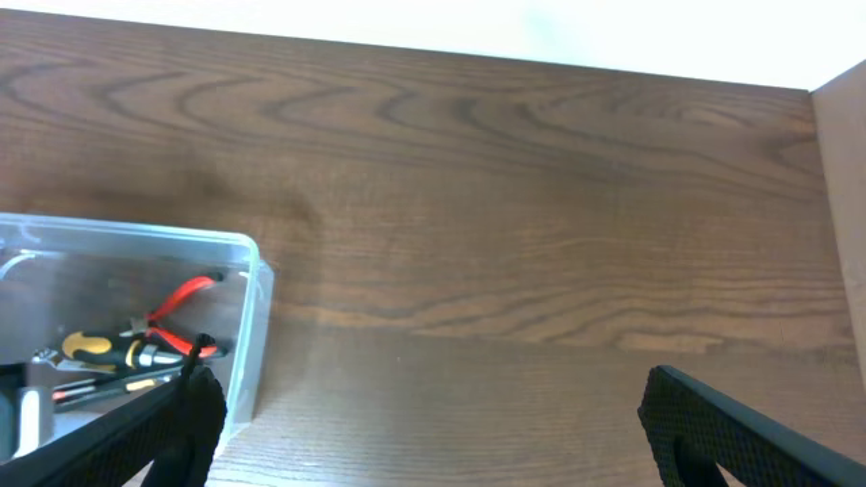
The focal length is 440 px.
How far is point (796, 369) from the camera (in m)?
0.48
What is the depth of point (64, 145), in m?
0.50
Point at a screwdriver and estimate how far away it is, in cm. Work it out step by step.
Location: (100, 349)
Endpoints: (62, 345), (180, 360)
Span in pixels = sqrt((180 - 62)**2 + (360 - 345)**2) = 119 px
Physical span ~ 10.9 cm
Distance = focal length * physical span / span in pixels = 440 * 10.9 / 119 = 40.3 cm
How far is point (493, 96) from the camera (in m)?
0.55
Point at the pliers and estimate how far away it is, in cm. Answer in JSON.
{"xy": [145, 325], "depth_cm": 43.8}
